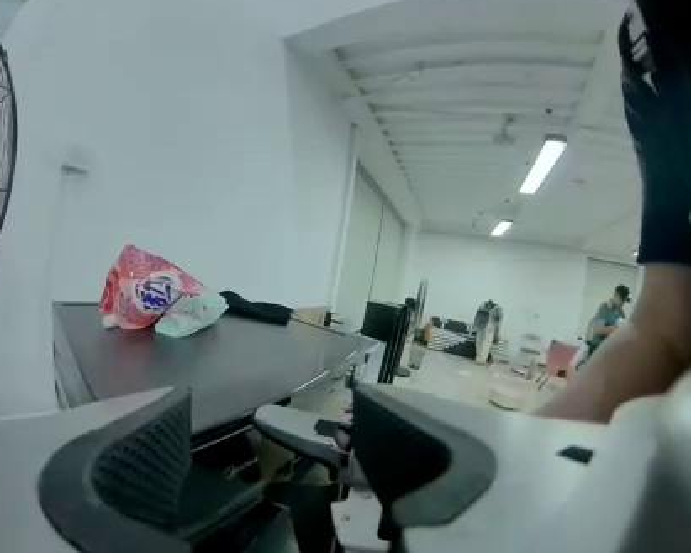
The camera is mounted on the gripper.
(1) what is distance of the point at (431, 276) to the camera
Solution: About 5.094 meters from the camera.
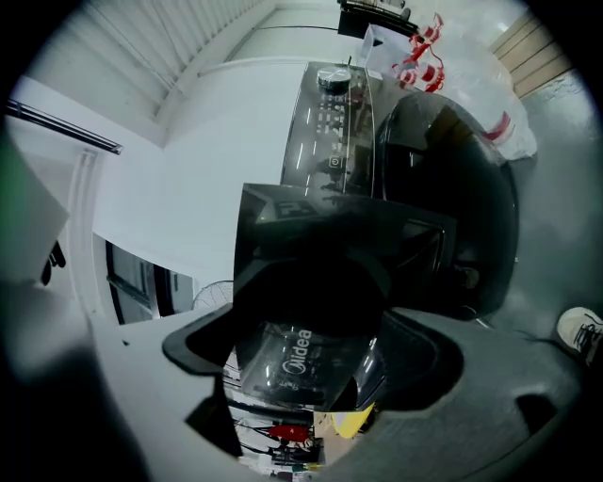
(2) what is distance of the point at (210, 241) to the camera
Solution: About 1.005 meters from the camera.
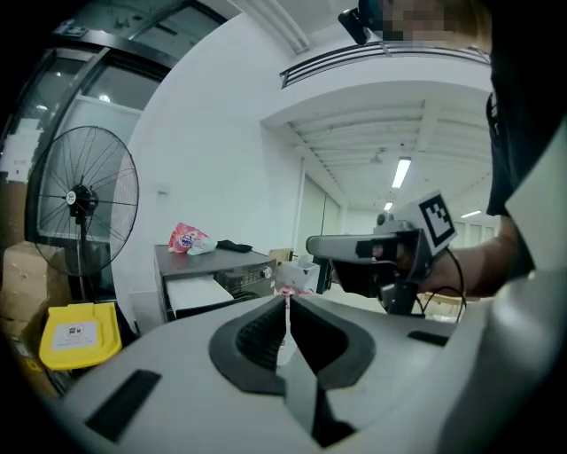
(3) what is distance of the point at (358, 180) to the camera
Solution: About 3.216 meters from the camera.
